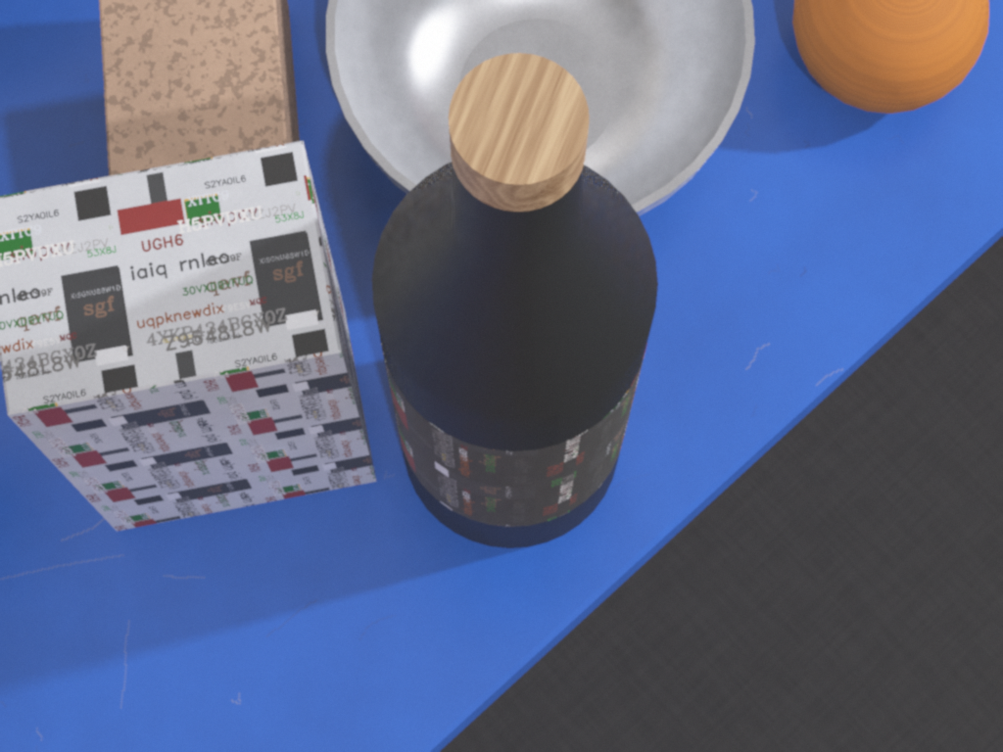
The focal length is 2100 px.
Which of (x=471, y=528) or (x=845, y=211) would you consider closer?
(x=471, y=528)

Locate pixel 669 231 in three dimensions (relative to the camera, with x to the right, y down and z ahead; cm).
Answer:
(6.1, -5.2, 75.8)

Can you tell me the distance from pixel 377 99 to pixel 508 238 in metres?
0.279

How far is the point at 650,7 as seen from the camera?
76.5cm

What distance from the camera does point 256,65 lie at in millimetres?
699

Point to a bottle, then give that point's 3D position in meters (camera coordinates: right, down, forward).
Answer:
(513,312), at (0.003, -0.015, 0.514)

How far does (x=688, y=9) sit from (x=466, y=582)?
21.9 centimetres

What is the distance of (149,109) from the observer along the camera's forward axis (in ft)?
2.280

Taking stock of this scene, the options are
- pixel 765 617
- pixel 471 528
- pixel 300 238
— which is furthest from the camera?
pixel 765 617

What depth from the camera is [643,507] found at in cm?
73.2

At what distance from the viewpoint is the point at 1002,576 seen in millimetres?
1377

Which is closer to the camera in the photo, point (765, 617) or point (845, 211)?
point (845, 211)

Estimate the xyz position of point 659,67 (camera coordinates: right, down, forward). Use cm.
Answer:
(5.7, -11.2, 76.4)

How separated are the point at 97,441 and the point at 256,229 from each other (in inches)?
3.27

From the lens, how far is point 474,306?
0.516m

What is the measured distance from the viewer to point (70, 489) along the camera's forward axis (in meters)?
0.733

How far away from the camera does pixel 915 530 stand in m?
1.385

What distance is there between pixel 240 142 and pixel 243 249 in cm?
12.2
